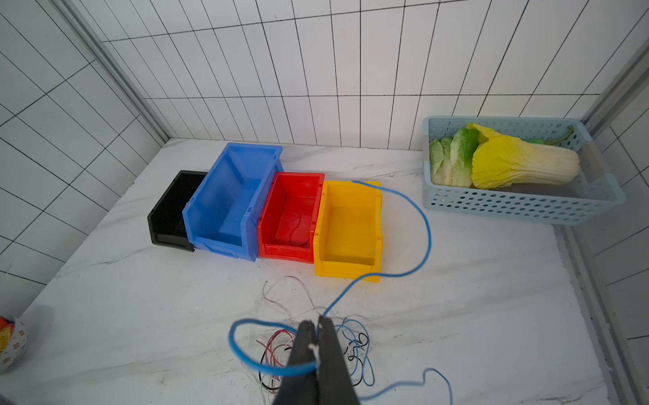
### Distance from camera: which is greater, the spot at pixel <162, 248> or the spot at pixel <525, 116>?
[A] the spot at pixel <162, 248>
[B] the spot at pixel <525, 116>
[A]

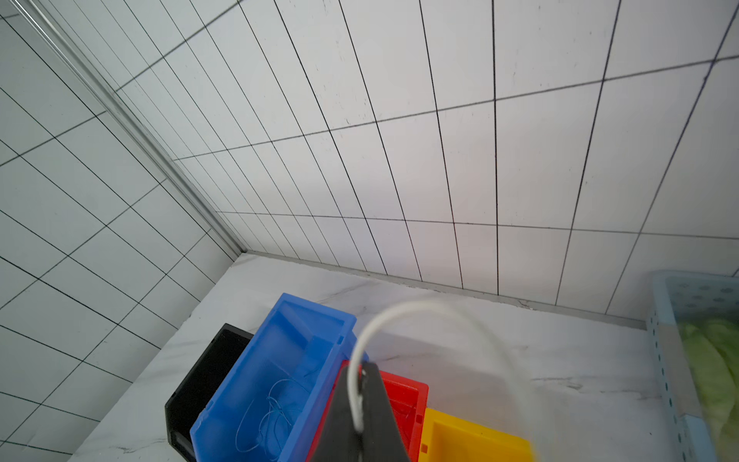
### Distance from camera: which is greater, the spot at pixel <351, 85> or the spot at pixel <182, 417>?
[A] the spot at pixel <182, 417>
[B] the spot at pixel <351, 85>
[A]

